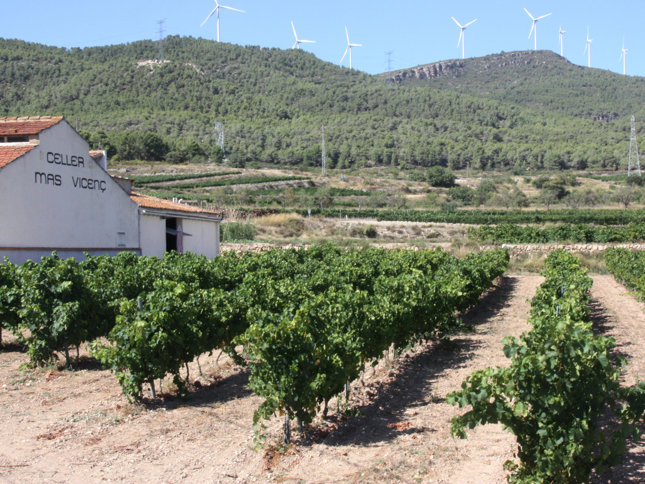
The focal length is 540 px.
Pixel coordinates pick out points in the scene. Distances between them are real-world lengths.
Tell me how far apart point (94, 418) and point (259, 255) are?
12.1m

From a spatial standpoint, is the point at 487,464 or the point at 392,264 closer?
the point at 487,464

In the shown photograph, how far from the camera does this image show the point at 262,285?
11.0 m

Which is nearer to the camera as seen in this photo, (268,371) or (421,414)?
(268,371)

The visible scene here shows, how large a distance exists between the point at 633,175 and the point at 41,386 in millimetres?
82453

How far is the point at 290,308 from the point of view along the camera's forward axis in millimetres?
6785

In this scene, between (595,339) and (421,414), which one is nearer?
(595,339)

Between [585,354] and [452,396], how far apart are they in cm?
115

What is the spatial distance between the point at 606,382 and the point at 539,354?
0.58m

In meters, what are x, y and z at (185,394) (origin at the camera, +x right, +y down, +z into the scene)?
(-2.03, 2.26, 7.92)

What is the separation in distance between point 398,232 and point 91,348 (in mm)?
37961

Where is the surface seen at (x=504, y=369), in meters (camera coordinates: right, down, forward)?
(1.76, 1.23, 5.23)

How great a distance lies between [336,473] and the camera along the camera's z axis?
5.34 metres

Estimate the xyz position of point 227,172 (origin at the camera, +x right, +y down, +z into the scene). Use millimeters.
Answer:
(-13066, -9556, 73627)

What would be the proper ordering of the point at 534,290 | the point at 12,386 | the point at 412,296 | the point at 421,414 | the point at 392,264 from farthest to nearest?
the point at 534,290
the point at 392,264
the point at 412,296
the point at 12,386
the point at 421,414

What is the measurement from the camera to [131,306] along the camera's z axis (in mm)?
7697

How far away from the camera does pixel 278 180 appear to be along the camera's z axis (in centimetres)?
7131

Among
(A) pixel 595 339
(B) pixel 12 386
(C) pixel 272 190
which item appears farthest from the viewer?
(C) pixel 272 190

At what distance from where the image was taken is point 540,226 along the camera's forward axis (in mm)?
42546

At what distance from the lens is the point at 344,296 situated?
8.19 m

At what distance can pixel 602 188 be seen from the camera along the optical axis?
237 ft

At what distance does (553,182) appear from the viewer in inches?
2847

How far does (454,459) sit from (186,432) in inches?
125
